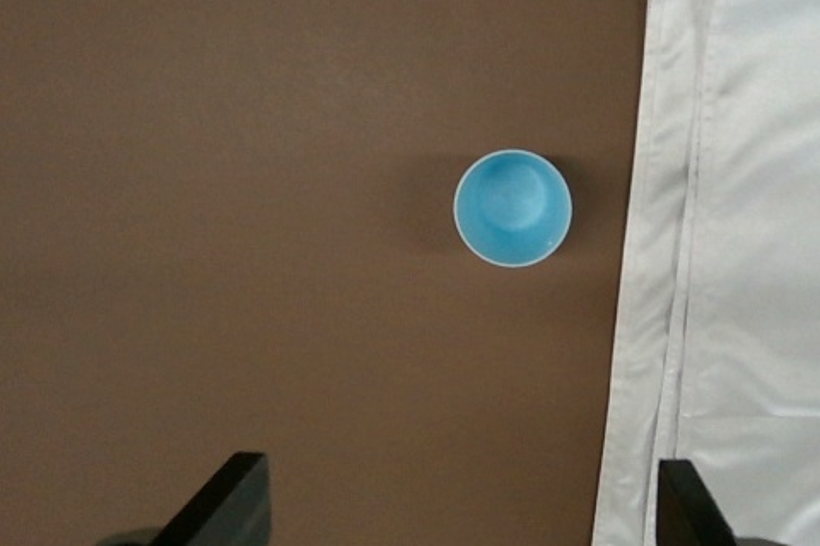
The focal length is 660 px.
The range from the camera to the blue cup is 51.0 cm.
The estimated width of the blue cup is 8.7 cm.
